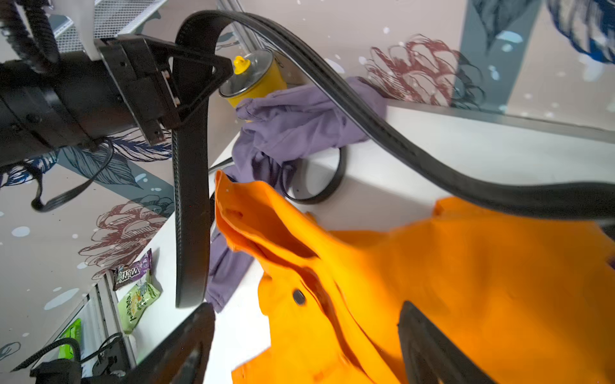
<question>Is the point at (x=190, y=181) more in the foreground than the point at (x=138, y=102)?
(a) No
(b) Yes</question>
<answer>(a) No</answer>
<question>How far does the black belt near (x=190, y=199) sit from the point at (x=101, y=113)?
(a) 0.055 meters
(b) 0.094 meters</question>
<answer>(b) 0.094 meters</answer>
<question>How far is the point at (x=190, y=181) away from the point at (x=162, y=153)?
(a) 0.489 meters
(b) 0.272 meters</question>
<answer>(a) 0.489 meters</answer>
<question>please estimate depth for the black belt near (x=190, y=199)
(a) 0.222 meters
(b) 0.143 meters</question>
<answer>(a) 0.222 meters</answer>
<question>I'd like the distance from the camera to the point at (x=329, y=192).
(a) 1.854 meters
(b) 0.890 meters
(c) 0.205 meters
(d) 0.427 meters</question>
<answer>(d) 0.427 meters</answer>
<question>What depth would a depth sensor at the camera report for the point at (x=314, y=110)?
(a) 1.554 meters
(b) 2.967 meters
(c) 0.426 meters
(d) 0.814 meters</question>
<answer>(c) 0.426 meters</answer>
